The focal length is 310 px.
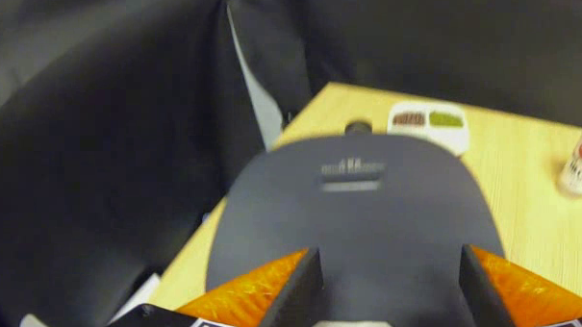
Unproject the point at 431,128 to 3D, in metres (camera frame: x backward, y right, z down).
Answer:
(-0.568, 0.280, -0.079)

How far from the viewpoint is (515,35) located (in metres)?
0.429

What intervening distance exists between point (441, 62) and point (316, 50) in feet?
1.172

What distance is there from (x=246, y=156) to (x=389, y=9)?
827 mm

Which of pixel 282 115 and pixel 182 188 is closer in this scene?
pixel 182 188

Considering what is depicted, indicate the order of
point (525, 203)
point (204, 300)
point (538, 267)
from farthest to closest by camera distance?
point (525, 203) > point (538, 267) > point (204, 300)

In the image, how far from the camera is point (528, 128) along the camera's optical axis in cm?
51.7

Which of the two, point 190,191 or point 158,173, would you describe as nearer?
point 158,173

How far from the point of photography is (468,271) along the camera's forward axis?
0.120 meters

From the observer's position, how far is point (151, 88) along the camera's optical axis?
798mm

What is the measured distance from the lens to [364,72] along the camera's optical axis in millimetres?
754

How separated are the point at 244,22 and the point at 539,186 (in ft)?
3.108

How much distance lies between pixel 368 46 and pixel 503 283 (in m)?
0.706

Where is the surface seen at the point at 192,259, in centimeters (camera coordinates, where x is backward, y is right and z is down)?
(-47.5, -17.2, 17.7)

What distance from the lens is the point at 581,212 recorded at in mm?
335

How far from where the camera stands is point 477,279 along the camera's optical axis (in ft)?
0.344

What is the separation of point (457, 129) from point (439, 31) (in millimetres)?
245

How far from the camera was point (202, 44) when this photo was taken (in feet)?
2.872

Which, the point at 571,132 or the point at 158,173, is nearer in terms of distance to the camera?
the point at 571,132

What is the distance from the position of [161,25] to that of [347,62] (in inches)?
21.56

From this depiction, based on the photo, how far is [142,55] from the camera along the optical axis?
0.733 m

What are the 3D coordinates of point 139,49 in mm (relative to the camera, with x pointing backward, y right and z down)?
(-716, -439, -318)

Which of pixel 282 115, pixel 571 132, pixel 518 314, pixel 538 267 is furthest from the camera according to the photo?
pixel 282 115
